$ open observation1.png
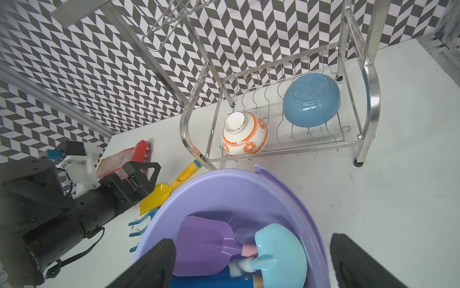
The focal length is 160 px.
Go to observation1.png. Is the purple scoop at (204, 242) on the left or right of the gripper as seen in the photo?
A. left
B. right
A. left
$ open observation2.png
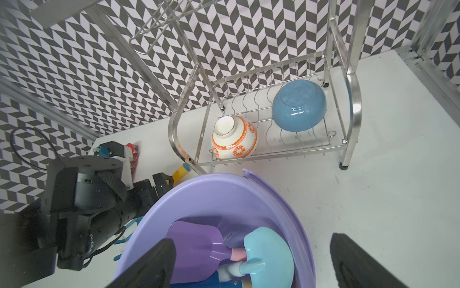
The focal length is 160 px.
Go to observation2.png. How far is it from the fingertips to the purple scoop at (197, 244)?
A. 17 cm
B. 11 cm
A. 17 cm
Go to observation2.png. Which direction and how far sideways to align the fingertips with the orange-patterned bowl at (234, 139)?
left 2 cm
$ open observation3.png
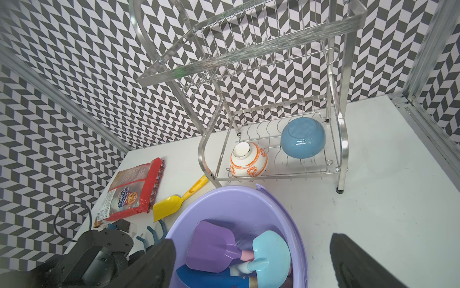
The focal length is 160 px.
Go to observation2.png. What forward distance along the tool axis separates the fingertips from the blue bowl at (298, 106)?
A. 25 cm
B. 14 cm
A. 25 cm
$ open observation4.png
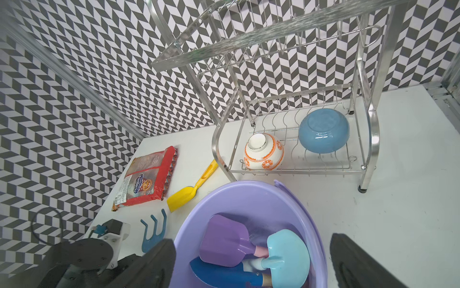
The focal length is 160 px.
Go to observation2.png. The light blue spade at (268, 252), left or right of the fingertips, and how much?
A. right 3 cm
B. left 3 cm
A. right 3 cm
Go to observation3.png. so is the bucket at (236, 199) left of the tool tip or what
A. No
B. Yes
B. Yes
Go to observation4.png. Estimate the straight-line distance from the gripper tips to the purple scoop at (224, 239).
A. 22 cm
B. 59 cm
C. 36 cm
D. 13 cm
A. 22 cm
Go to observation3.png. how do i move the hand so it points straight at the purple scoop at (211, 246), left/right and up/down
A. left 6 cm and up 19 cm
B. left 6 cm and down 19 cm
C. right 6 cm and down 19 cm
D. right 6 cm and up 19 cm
B. left 6 cm and down 19 cm
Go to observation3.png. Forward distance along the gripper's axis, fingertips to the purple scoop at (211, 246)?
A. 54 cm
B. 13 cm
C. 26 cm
B. 13 cm
